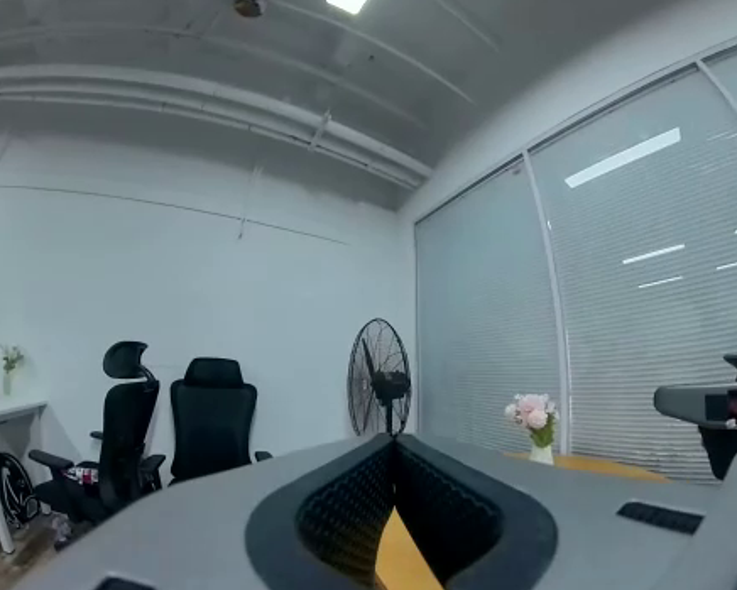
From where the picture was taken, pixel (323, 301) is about 2.008 meters away.
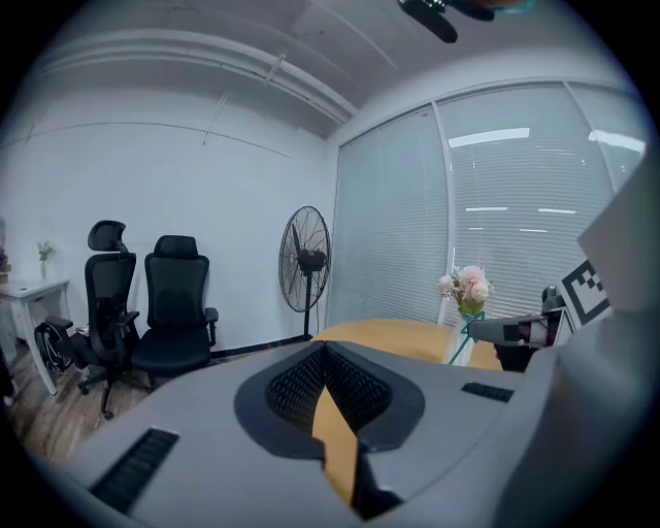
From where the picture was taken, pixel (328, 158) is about 1.780 meters away.
